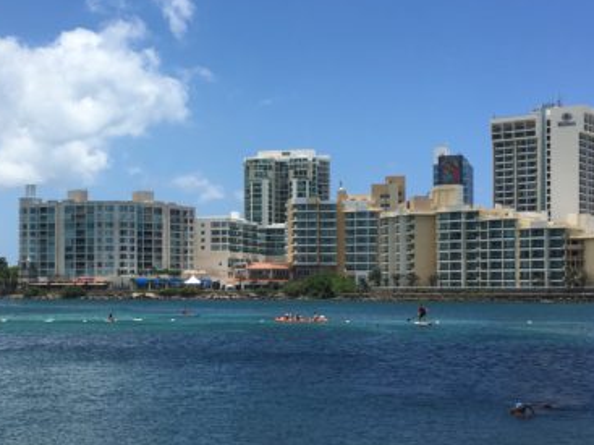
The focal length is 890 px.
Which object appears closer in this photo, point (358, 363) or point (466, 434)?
point (466, 434)

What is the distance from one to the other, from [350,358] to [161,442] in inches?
1405

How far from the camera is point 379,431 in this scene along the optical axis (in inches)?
1210

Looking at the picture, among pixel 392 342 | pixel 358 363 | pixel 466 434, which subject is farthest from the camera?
pixel 392 342

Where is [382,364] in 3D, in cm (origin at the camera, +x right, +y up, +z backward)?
(536, -912, -5751)

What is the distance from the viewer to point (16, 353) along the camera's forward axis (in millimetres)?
64358

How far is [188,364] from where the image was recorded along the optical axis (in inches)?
2236

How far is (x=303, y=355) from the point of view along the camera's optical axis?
215ft

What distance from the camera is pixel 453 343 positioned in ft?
258

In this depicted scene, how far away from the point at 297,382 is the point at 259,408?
10443 millimetres

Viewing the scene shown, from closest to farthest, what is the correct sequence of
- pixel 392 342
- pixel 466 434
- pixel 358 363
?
1. pixel 466 434
2. pixel 358 363
3. pixel 392 342

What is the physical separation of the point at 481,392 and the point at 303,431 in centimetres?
1507

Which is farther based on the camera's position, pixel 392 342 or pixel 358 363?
pixel 392 342

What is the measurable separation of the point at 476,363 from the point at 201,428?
3204cm

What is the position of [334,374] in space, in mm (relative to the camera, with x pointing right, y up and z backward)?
(2052, -8664, -50867)

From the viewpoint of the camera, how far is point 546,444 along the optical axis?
28.8m

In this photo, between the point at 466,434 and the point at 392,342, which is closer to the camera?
the point at 466,434

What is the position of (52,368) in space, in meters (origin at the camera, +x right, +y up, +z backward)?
(-15.03, -9.00, -53.34)

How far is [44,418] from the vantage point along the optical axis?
32.6m

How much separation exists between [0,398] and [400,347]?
4188 centimetres

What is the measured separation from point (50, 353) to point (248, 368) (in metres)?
18.2

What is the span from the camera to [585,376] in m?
52.2

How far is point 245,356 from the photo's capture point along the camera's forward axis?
209 ft
